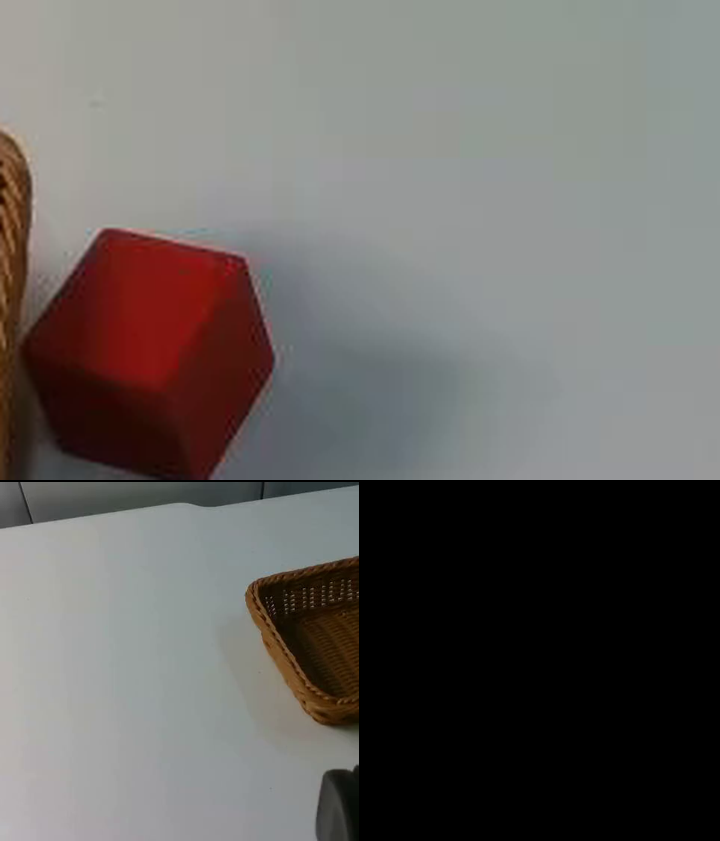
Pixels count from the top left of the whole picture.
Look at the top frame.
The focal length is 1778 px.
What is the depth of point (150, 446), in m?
0.50
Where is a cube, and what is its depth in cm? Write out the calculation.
Pixel: (144, 352)
Edges: (34, 320), (265, 389)
Span in pixels = sqrt((265 - 34)**2 + (389 - 320)**2) = 241 px
True span ~ 7.3 cm
Depth = focal length * true span / span in pixels = 1778 * 7.3 / 241 = 53.9 cm
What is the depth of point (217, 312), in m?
0.51
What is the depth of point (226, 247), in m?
0.59
